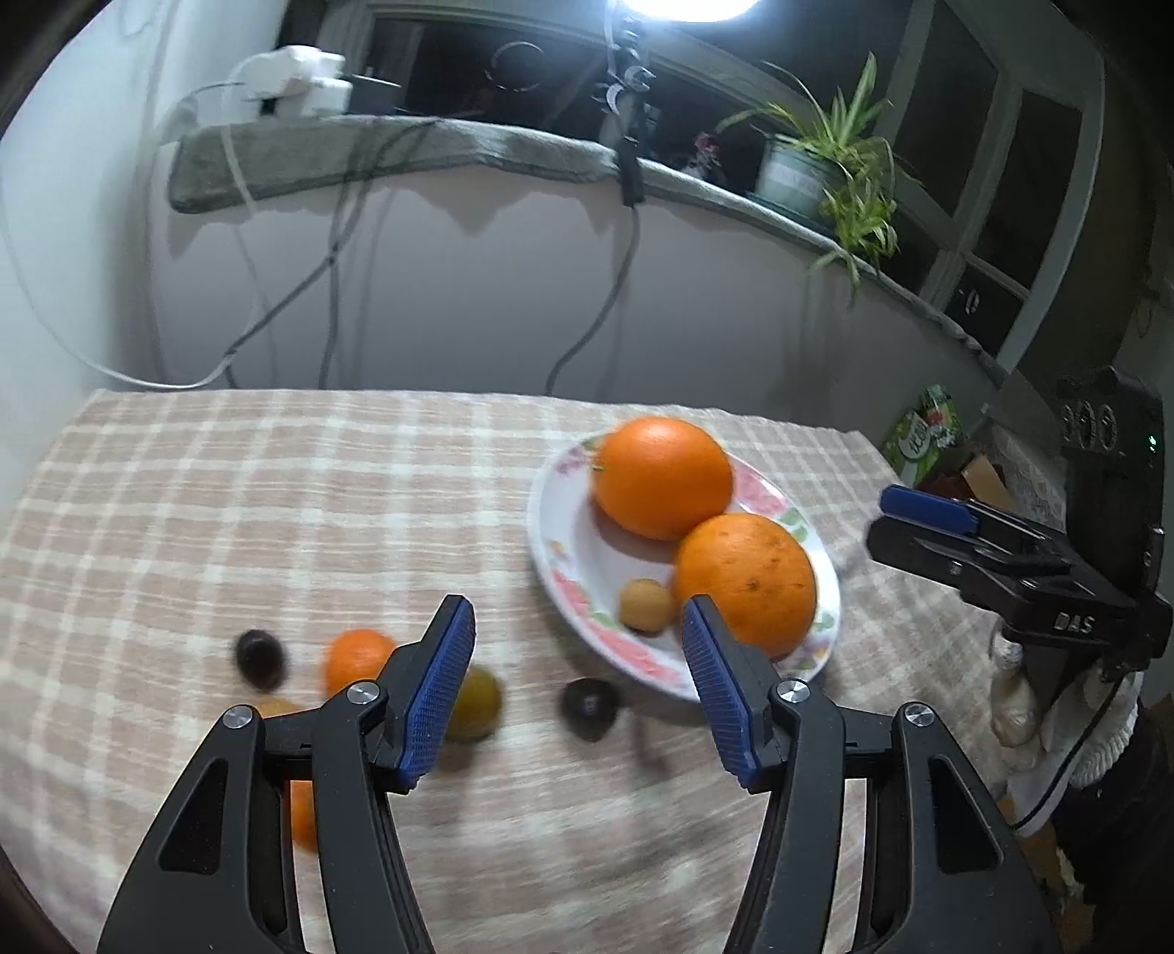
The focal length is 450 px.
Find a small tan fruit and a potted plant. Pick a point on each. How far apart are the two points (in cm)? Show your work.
Small tan fruit: at (646, 606), depth ≈ 19.4 cm
Potted plant: at (830, 176), depth ≈ 40.4 cm
Offset across the image ≈ 53.1 cm
Depth offset = 40.4 - 19.4 = 21.0 cm
Straight-line distance = √(offset across the image² + depth offset²) = √(53.1² + 21.0²) = 57.1 cm
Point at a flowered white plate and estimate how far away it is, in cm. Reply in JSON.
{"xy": [569, 580], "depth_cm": 19.3}
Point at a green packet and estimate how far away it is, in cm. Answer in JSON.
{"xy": [921, 433], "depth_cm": 68.2}
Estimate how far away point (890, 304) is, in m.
0.528
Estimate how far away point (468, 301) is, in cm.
41.5
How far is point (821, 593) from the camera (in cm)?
22.3
